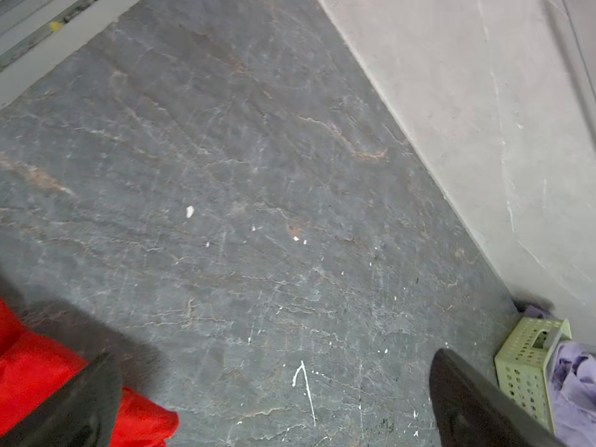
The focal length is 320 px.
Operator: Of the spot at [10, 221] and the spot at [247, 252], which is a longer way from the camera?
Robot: The spot at [247, 252], I'd say.
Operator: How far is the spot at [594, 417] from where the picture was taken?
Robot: Roughly 28.5 inches.
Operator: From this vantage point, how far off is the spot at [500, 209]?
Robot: It's about 25.0 inches away.
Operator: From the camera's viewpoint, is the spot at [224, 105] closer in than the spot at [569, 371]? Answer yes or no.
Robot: Yes.
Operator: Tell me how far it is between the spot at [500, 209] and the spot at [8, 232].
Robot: I'd say 28.5 inches.
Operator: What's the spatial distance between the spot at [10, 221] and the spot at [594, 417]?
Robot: ~40.0 inches
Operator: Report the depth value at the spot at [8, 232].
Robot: Somewhere near 8.2 inches.
